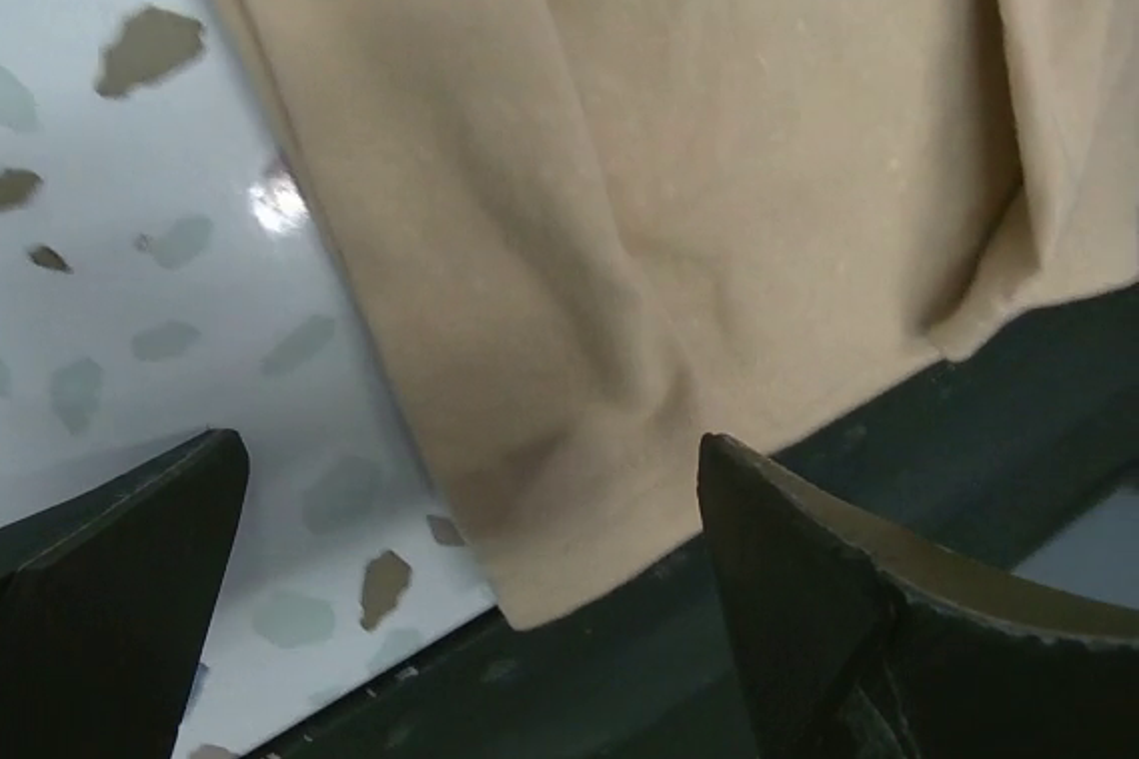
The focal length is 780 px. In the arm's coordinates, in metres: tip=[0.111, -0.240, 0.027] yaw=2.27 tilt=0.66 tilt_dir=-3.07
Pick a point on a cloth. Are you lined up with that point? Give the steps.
Cloth: at (683, 135)
Going straight down, the gripper lands at: (440, 417)
Gap right in the picture ~ 0.061 m
Gap up in the picture ~ 0.055 m
Picture right, in the arm's axes = (cos(yaw), sin(yaw)) = (cos(2.27), sin(2.27)) = (-0.644, 0.765)
Picture up, in the arm's axes = (-sin(yaw), cos(yaw)) = (-0.765, -0.644)
Move = gap right * picture right + gap up * picture up = 0.061 * (-0.644, 0.765) + 0.055 * (-0.765, -0.644) = (-0.081, 0.011) m
Goal = tip + move = (0.111, -0.240) + (-0.081, 0.011) = (0.030, -0.229) m
Length of the move = sqrt((-0.081)**2 + 0.011**2) = 0.082 m
Lined up (within 0.02 m)? 0.082 >= 0.02, so no
